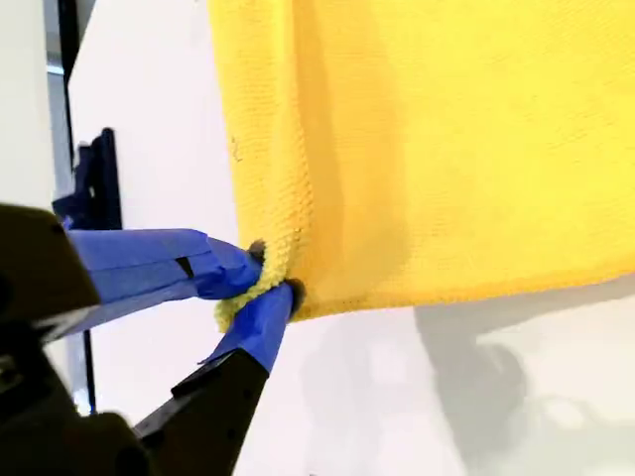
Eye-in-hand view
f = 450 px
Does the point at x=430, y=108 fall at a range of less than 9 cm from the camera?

No

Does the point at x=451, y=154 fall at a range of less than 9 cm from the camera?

No

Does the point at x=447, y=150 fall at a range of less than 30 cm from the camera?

Yes

